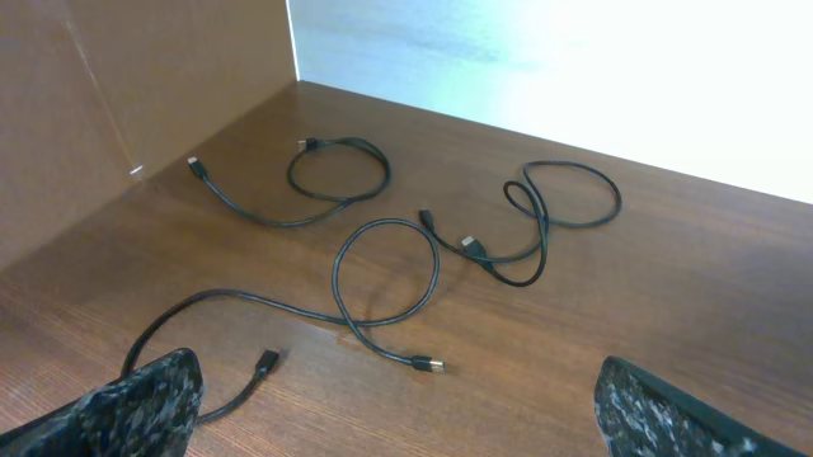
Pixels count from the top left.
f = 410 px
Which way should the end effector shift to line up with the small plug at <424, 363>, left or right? Right, no doubt.
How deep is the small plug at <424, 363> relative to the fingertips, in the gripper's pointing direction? 0.230 m from the fingertips.
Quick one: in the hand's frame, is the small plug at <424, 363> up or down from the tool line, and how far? Move 0.220 m down.
